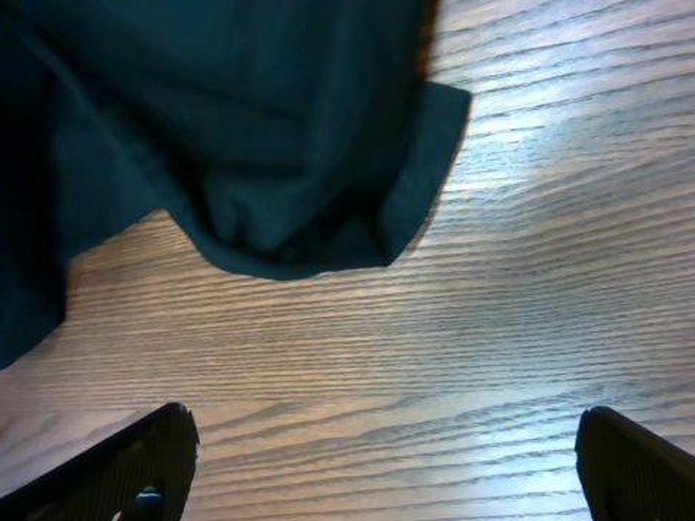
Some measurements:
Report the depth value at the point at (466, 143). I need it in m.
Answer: Depth: 0.196 m.
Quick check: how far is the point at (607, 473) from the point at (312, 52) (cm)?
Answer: Roughly 19.6 cm in a straight line.
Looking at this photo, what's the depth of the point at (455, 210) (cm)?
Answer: I'd estimate 20.4 cm.
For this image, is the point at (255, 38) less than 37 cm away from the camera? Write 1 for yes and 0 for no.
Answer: 1
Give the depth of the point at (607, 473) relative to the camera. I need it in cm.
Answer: It's 7.9 cm away.
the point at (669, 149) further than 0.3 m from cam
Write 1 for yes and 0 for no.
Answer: 0
